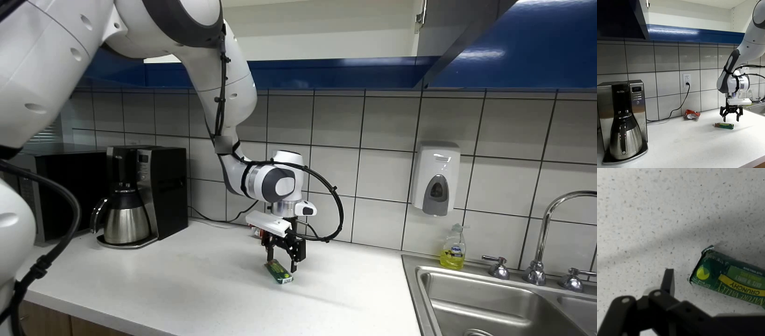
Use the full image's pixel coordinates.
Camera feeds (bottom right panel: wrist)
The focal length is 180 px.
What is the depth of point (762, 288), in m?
0.20
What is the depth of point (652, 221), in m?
0.19
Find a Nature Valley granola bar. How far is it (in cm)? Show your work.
Position in the image: (738, 282)
Edge pixels: (736, 298), (749, 264)
Span in pixels = sqrt((749 - 736)^2 + (298 - 264)^2) = 36 px
True span: about 4.1 cm
Depth = focal length * true span / span in pixels = 180 * 4.1 / 36 = 20.5 cm
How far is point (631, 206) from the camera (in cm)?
18.8
